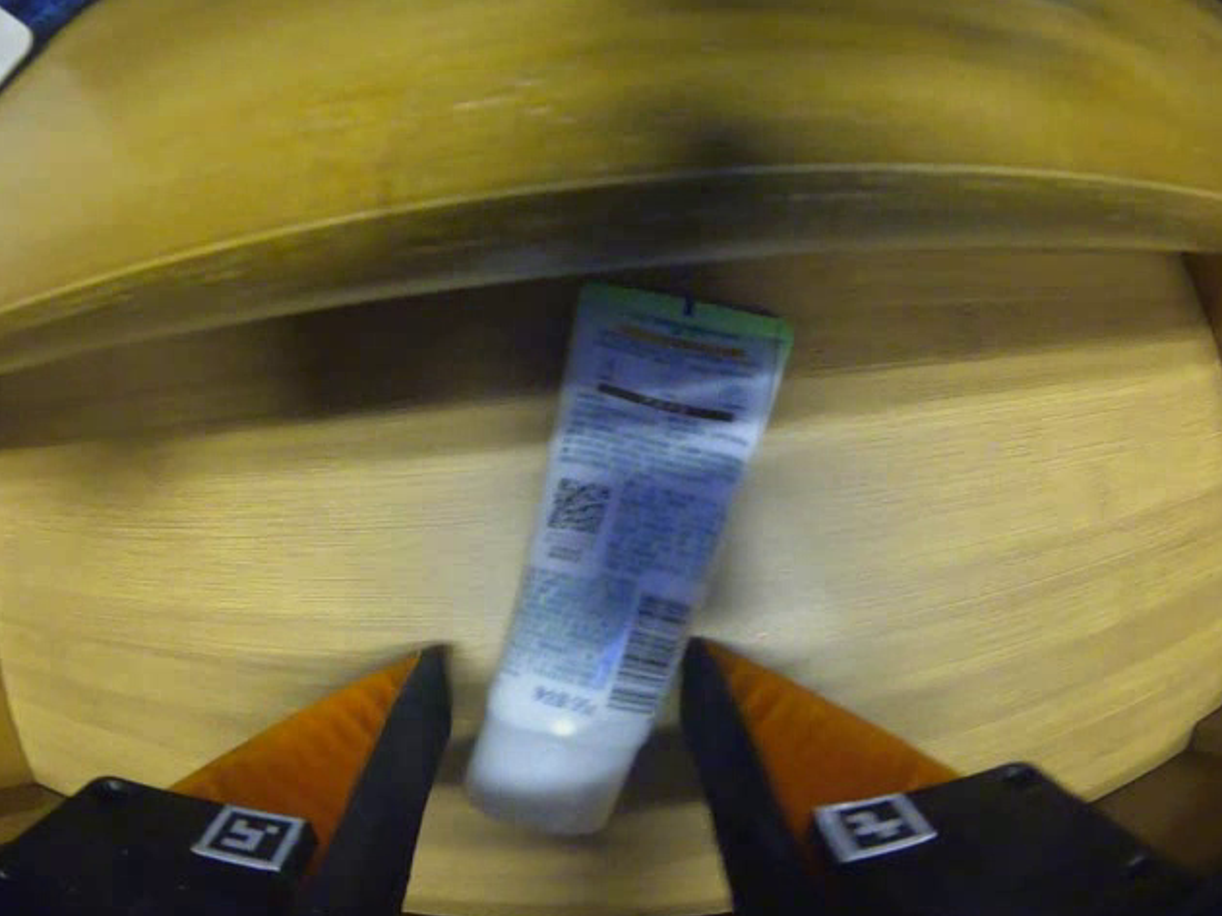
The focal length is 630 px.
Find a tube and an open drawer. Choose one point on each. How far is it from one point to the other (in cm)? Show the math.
Tube: pixel (640, 550), depth ≈ 13.6 cm
Open drawer: pixel (1011, 512), depth ≈ 14.6 cm
Offset across the image ≈ 11.1 cm
Depth offset = 14.6 − 13.6 = 1.0 cm
Distance = √(offset across the image² + depth offset²) = √(11.1² + 1.0²) = 11.1 cm
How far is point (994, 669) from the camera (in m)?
0.141
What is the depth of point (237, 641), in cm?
15.3
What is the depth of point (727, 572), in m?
0.148
